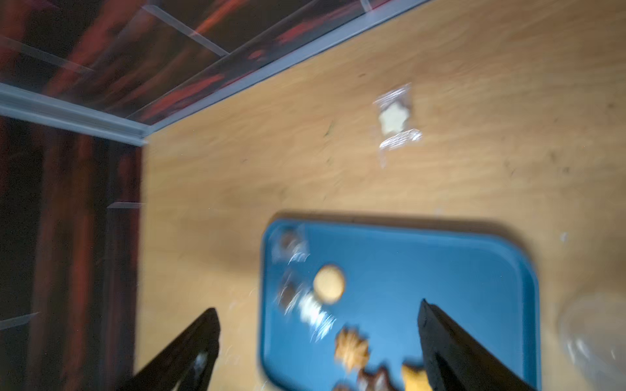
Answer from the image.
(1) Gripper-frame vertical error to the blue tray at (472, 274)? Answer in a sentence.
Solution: You'd move 6.7 cm down.
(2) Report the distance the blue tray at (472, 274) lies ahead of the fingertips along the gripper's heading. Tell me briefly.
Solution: 9.1 cm.
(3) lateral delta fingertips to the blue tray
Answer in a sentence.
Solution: It's 14.5 cm to the right.
